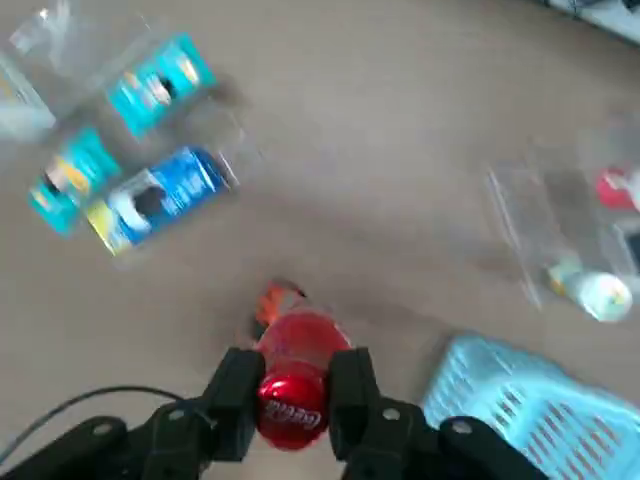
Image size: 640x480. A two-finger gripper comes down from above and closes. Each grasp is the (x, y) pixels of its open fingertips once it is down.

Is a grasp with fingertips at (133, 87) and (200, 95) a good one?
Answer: No

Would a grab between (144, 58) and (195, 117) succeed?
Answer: Yes

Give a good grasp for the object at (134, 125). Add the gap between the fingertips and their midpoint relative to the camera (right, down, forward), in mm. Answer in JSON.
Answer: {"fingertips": [[147, 59], [185, 122]], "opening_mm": 83, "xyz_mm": [-189, -184, 464]}

